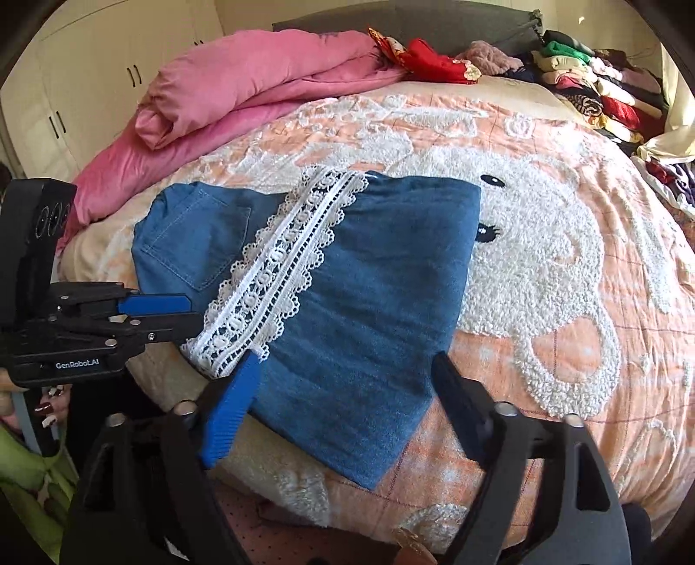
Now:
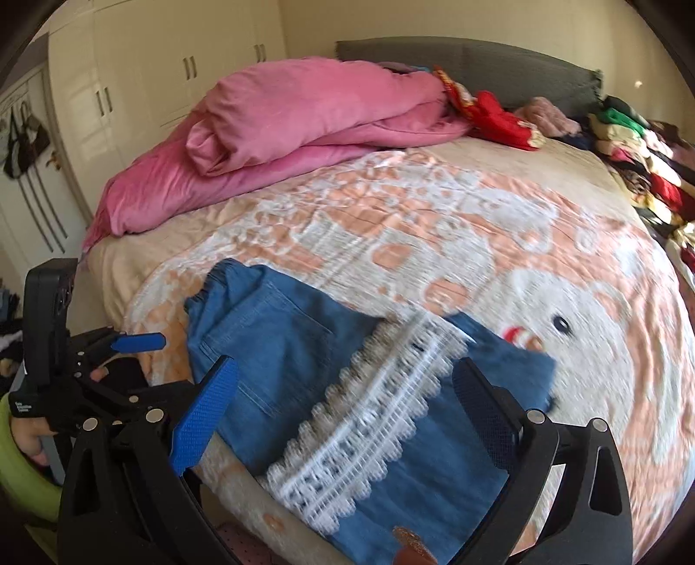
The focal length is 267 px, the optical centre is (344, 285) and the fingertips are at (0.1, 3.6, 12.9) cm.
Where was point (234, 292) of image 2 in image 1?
[171, 203]
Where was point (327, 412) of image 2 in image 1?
[242, 264]
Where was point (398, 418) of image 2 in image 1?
[305, 250]
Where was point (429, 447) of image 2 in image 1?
[342, 273]
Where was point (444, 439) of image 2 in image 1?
[359, 264]
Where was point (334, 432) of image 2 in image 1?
[245, 275]
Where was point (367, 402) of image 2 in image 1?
[275, 242]
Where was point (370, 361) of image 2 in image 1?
[280, 215]
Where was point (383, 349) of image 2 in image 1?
[292, 203]
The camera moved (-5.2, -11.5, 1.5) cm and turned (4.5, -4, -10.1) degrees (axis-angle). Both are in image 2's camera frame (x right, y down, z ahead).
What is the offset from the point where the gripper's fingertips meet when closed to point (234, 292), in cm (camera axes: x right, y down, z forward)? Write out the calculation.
Match in image 1: (171, 203)
Lens distortion: too large to triangulate
Estimated depth ≈ 26.0 cm
Right of the camera ≈ -11.4 cm
Down from the camera ≈ 0.7 cm
From the fingertips = (right, down, depth) - fingertips = (-11.4, 0.7, 26.0) - (0.1, 3.6, 12.9) = (-11.5, -2.9, 13.1) cm
Is that point where the fingertips would close? no
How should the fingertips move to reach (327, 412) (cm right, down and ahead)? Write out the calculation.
Match in image 1: (242, 264)
Lens distortion: too large to triangulate
Estimated depth ≈ 19.5 cm
Right of the camera ≈ -1.4 cm
Down from the camera ≈ 10.1 cm
From the fingertips = (right, down, depth) - fingertips = (-1.4, 10.1, 19.5) - (0.1, 3.6, 12.9) = (-1.5, 6.5, 6.6) cm
Is that point where the fingertips would close? no
